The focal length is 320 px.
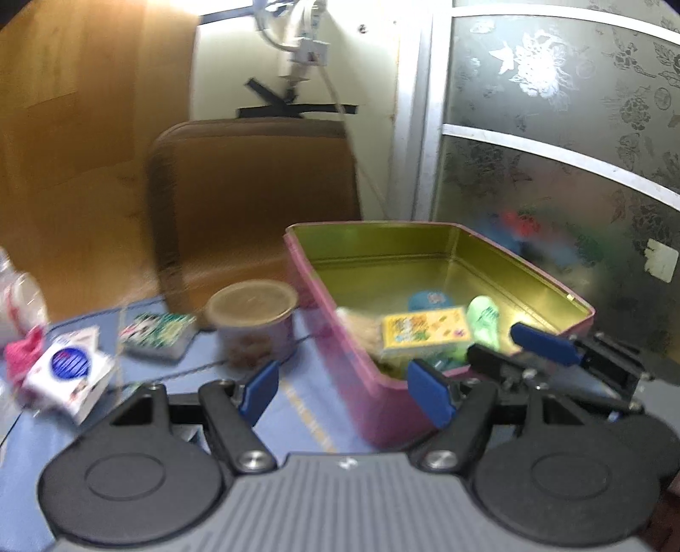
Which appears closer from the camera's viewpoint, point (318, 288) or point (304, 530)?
point (304, 530)

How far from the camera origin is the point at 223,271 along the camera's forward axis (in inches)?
18.18

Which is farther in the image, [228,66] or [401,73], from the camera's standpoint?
[401,73]

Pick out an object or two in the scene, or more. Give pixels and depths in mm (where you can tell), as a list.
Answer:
- yellow packet (425, 331): 290 mm
- lidded cup (253, 323): 273 mm
- pink tin (366, 382): 213 mm
- green tube (485, 316): 361 mm
- blue circle (68, 374)
- green-striped pack (160, 333): 291 mm

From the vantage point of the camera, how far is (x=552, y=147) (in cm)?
42.1

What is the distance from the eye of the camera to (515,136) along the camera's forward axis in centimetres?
47.1

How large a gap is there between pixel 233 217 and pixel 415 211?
0.42 meters

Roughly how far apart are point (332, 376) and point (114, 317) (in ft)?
1.03

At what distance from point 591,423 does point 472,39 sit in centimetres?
70.1

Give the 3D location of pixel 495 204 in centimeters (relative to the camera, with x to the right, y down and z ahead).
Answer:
(28.9, -17.1, 55.3)

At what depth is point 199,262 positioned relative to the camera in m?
0.45

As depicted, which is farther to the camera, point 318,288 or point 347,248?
point 347,248

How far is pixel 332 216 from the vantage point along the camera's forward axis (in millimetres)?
576

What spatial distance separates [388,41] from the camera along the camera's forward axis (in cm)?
51.2

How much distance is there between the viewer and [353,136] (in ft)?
1.91

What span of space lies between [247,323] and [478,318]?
0.871ft

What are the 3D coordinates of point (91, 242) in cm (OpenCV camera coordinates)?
(-39.2, -7.6, 36.4)

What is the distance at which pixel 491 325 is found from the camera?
1.147 feet
